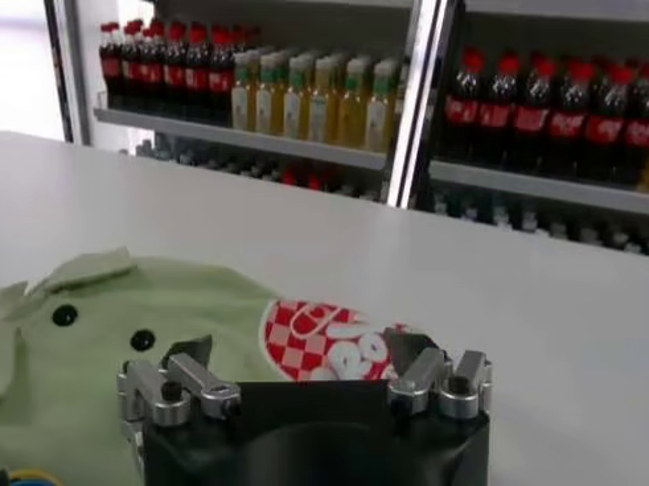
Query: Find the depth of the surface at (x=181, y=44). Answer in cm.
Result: 114.3 cm
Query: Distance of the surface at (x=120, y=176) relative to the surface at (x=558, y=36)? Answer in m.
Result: 1.139 m
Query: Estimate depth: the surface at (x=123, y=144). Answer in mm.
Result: 1997 mm
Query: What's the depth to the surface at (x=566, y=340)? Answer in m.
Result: 0.354 m
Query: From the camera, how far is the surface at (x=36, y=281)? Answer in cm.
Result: 33.8 cm
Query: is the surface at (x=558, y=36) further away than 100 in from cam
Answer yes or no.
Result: No
